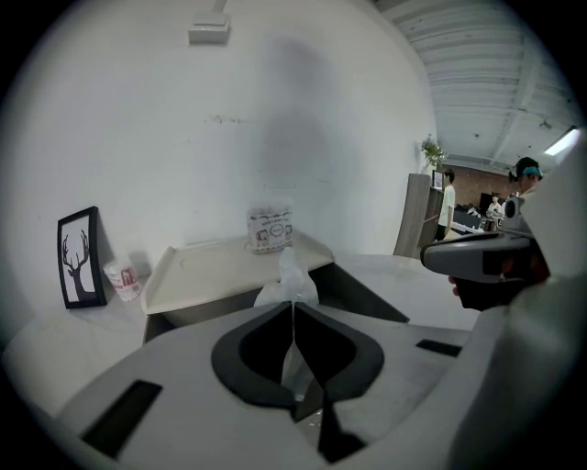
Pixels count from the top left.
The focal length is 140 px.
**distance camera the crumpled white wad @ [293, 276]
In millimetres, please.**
Roughly 127 mm from the viewpoint.

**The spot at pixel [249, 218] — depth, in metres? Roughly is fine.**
I'd estimate 0.18 m.

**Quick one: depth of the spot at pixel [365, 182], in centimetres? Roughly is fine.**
Its depth is about 46 cm.

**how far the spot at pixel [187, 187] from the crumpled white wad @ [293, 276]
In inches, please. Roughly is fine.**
About 10 in.

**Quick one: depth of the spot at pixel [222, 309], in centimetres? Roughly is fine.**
I'd say 13 cm.

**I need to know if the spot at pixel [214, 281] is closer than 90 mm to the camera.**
No.

